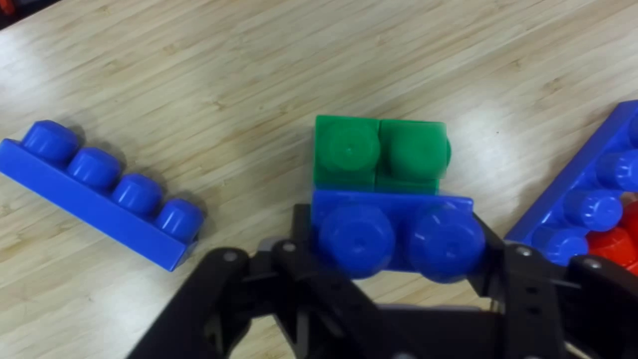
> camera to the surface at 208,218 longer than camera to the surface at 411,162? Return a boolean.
True
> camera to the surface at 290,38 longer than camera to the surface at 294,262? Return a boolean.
True
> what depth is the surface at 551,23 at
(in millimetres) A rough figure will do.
About 250 millimetres
